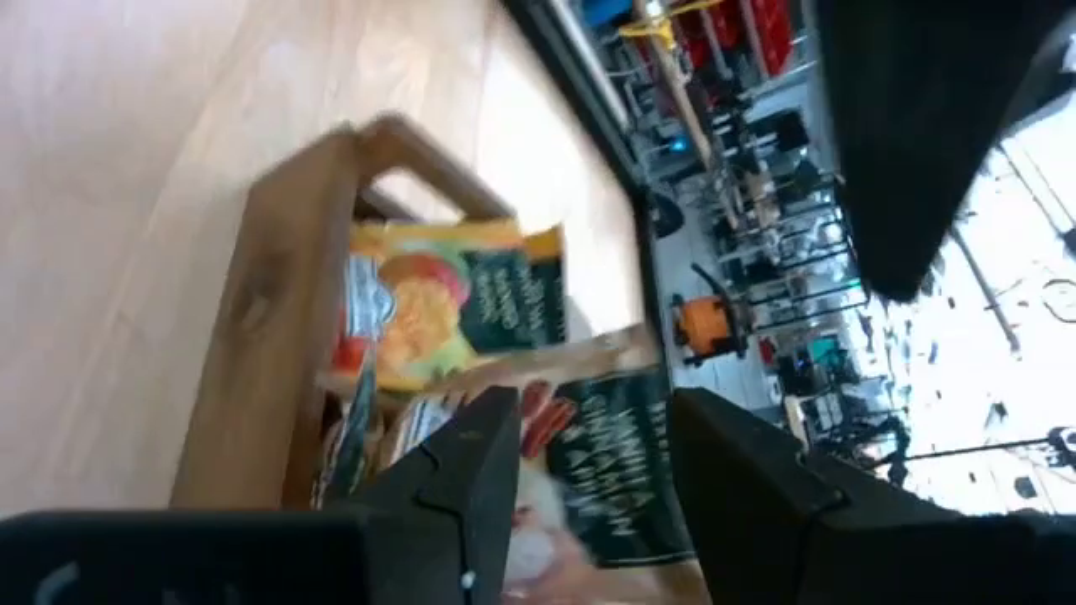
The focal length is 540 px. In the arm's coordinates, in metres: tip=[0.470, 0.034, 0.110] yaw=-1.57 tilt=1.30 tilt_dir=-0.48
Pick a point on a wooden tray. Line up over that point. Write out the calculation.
Wooden tray: pixel (253, 451)
Going straight down, the gripper lands at: (371, 458)
Error right in the picture ≈ -0.018 m
Error up in the picture ≈ -0.001 m
Picture right, in the arm's axes = (cos(yaw), sin(yaw)) = (cos(-1.57), sin(-1.57)) = (0.001, -1.000)
Picture up, in the arm's axes = (-sin(yaw), cos(yaw)) = (1.000, 0.001)
Move = error right × picture right + error up × picture up = -0.018 × (0.001, -1.000) + (-0.001) × (1.000, 0.001) = (-0.001, 0.018) m
Target = tip + move = (0.470, 0.034) + (-0.001, 0.018) = (0.469, 0.052) m
Distance to move = √((-0.001)² + 0.018²) = 0.018 m
Lined up to begin with (within 0.02 m)? 0.018 < 0.02, so yes
